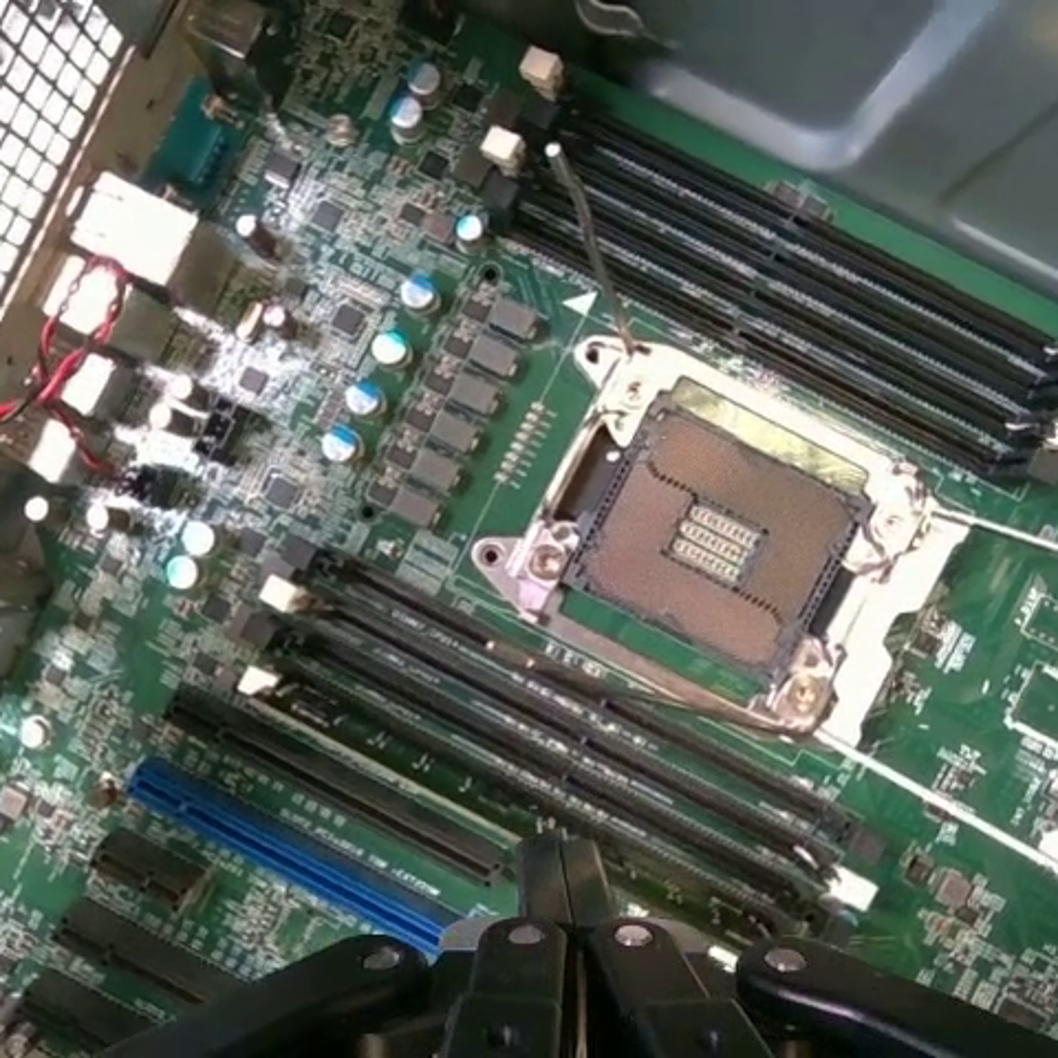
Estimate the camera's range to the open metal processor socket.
~0.215 metres
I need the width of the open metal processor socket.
~0.086 metres
